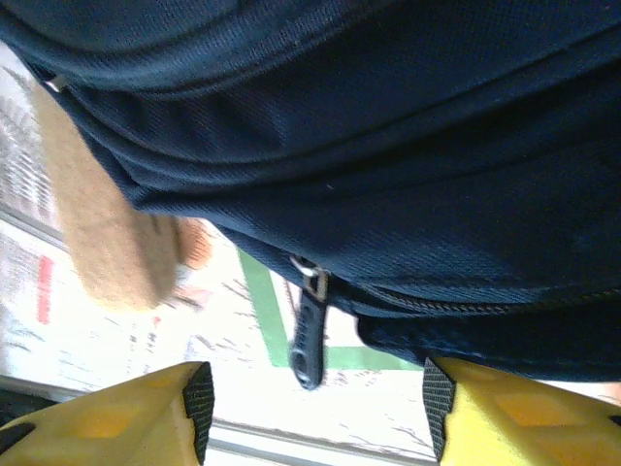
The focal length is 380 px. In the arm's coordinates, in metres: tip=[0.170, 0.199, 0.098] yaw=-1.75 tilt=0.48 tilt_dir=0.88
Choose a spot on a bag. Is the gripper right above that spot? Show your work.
Bag: pixel (388, 145)
Spot straight below the gripper: (326, 366)
Error right in the image: about 0.016 m
Error up in the image: about 0.055 m
Image right, in the arm's axes = (cos(yaw), sin(yaw)) = (cos(-1.75), sin(-1.75)) = (-0.178, -0.984)
Image up, in the arm's axes = (-sin(yaw), cos(yaw)) = (0.984, -0.178)
Move = error right * image right + error up * image up = 0.016 * (-0.178, -0.984) + 0.055 * (0.984, -0.178) = (0.051, -0.026) m
Target = tip + move = (0.170, 0.199) + (0.051, -0.026) = (0.221, 0.173) m
Distance to move = sqrt(0.051^2 + (-0.026)^2) = 0.057 m
Lined up (within 0.02 m)? 0.057 >= 0.02, so no
